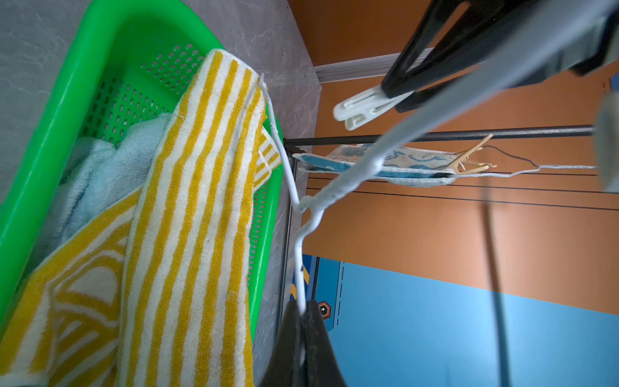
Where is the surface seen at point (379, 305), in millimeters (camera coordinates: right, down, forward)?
(208, 296, 591)

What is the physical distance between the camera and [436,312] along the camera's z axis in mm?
542

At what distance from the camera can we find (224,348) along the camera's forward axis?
15.4cm

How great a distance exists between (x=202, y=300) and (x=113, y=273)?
0.272 feet

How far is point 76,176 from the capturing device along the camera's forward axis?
17.0 centimetres

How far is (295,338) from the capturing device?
0.240 feet

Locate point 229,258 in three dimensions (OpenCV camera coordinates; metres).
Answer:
(-0.060, 0.053, 0.177)

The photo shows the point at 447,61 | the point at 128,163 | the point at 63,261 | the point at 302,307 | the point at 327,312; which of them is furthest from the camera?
the point at 327,312

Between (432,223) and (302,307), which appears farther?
(432,223)

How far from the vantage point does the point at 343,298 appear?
0.627 metres

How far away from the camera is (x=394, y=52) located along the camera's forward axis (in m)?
0.701

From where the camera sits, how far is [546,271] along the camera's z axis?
48.8 cm

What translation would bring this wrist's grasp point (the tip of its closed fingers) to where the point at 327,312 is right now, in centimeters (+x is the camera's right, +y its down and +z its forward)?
(6.9, 28.5, 53.9)

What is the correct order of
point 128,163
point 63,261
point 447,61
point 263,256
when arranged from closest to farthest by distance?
point 447,61 → point 63,261 → point 128,163 → point 263,256

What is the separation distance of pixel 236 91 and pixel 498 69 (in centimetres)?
21.6

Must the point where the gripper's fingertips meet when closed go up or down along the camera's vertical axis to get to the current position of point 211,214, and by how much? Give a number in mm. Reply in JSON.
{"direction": "up", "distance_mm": 31}

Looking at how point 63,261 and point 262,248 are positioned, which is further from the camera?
point 262,248

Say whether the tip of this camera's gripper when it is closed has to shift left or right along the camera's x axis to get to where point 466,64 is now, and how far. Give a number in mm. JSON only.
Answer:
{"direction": "right", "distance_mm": 89}

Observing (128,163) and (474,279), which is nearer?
(128,163)

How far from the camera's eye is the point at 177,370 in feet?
0.472

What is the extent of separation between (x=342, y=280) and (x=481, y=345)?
337 mm

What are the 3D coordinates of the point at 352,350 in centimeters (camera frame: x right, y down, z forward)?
(13.4, 40.8, 58.9)

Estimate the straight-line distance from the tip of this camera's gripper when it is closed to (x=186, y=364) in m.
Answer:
0.112

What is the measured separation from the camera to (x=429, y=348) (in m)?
0.531

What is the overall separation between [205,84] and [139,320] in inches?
7.36

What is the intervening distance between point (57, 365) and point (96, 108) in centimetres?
20.2

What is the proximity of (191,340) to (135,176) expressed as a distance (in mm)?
142
